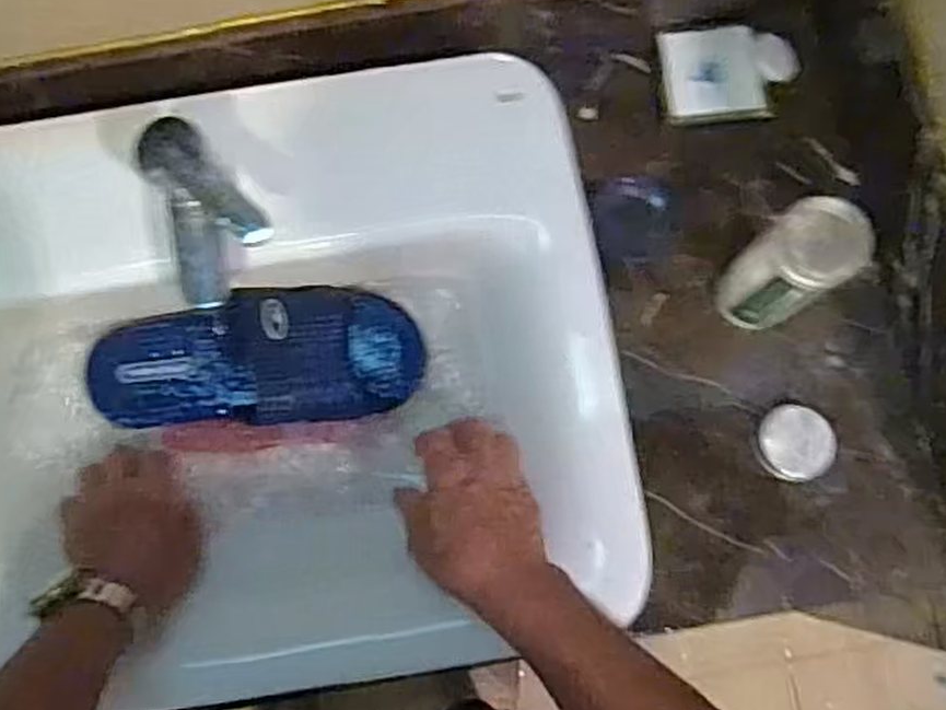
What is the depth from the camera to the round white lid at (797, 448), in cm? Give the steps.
Edges: (797, 403), (797, 485)
Actual span parallel to the image plane ~ 6.8 cm
Span in the image = 485 - 403 = 82 px
Focal length ~ 860 px
Depth = focal length * actual span / span in the image = 860 * 6.8 / 82 = 71.3 cm
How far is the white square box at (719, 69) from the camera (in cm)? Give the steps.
Edges: (659, 74), (766, 74)
Actual span parallel to the image plane ~ 9.4 cm
Span in the image = 766 - 659 = 107 px
Depth = focal length * actual span / span in the image = 860 * 9.4 / 107 = 75.6 cm
